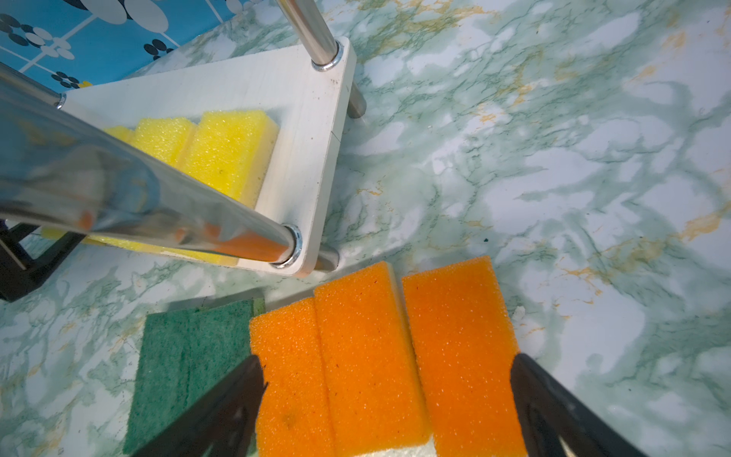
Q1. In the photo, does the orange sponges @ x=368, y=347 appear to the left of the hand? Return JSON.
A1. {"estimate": true}

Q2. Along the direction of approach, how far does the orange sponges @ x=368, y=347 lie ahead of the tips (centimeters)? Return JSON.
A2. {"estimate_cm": 6.9}

